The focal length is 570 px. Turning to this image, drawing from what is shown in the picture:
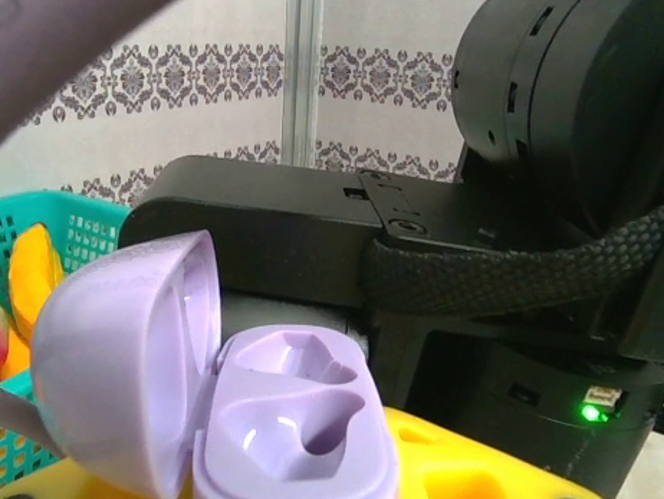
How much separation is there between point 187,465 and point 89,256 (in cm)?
47.6

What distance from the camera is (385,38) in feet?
2.39

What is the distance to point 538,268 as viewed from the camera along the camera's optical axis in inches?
3.84

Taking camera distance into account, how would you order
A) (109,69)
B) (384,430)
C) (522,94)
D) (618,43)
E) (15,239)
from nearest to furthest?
(384,430), (618,43), (522,94), (15,239), (109,69)

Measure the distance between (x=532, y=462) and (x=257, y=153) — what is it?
0.71m

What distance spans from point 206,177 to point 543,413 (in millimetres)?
83

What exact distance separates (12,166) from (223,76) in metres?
0.29

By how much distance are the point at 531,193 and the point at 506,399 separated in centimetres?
4.3

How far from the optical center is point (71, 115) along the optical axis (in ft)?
1.74

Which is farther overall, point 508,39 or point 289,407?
point 508,39

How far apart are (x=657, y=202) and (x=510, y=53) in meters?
0.04

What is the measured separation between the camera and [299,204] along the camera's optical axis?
11.0 cm

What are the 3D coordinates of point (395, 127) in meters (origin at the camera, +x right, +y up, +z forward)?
(0.084, 0.163, 0.758)

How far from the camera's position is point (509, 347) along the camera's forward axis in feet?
0.38

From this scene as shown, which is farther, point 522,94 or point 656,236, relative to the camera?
point 522,94

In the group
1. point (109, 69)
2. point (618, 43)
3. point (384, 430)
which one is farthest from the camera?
point (109, 69)

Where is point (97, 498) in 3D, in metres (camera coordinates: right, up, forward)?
(-0.028, -0.030, 0.067)

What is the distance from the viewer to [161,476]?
0.196ft

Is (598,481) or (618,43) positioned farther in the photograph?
(598,481)

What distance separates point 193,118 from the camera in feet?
2.19

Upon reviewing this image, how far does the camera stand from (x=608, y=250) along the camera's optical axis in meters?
0.09

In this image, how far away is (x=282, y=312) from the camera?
11.0 centimetres

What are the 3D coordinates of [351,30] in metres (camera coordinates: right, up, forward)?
(0.026, 0.292, 0.751)
